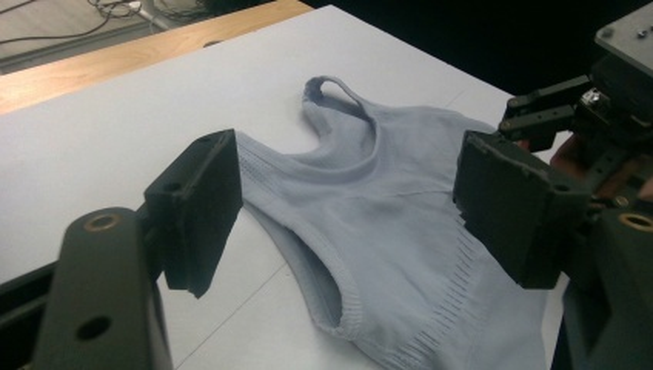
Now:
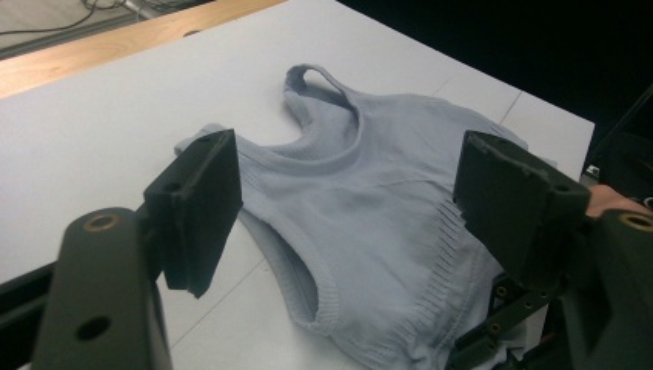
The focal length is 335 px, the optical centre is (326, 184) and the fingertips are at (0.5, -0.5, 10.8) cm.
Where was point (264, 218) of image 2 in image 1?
[286, 224]
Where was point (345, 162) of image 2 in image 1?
[364, 171]
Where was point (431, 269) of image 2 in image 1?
[450, 278]
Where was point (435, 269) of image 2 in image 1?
[453, 278]
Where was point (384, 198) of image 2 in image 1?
[403, 207]
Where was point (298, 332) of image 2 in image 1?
[320, 336]
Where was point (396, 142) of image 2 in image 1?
[413, 153]
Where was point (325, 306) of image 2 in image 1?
[349, 311]
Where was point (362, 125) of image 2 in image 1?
[379, 136]
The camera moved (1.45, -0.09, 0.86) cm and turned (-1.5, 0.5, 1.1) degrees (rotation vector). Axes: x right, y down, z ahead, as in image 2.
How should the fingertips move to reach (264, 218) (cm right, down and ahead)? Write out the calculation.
Match in image 1: (286, 224)
Lens distortion: small
With the camera's turn undone = (286, 224) rotated by (1.5, -0.5, -1.1) degrees = (284, 216)
Shift in x = 284 − 264 = 20 px
Pixels from centre = 284 − 326 = -42 px
Depth = (focal length × move right − pixels from centre × move ahead) ÷ shift = (335 × 1.45 − (-42) × 0.86) ÷ 20 = (485.75 − (-36.12)) ÷ 20 = 521.87 ÷ 20 = 26.1 cm
Right of the camera = (x − centre x) × depth ÷ focal length = (264 − 326) × 26.1 ÷ 335 = -4.8 cm
Down from the camera = (y − centre y) × depth ÷ focal length = (218 − 184) × 26.1 ÷ 335 = 2.6 cm
From the fingertips = (right, down, depth) − fingertips = (-4.8, 2.6, 26.1) − (0.5, -0.5, 10.8) = (-5.3, 3.1, 15.3) cm
Is that point where the fingertips would close? no
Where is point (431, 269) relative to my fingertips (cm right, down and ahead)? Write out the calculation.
Match in image 1: (450, 278)
Lens distortion: small, but there's too little parallax to triangulate reliably
Depth ≈ 26.0 cm
Right of the camera = (x − centre x) × depth ÷ focal length = (431 − 326) × 26.0 ÷ 335 = 8.1 cm
Down from the camera = (y − centre y) × depth ÷ focal length = (269 − 184) × 26.0 ÷ 335 = 6.6 cm
From the fingertips = (right, down, depth) − fingertips = (8.1, 6.6, 26.0) − (0.5, -0.5, 10.8) = (7.6, 7.1, 15.2) cm
Is that point where the fingertips would close? no
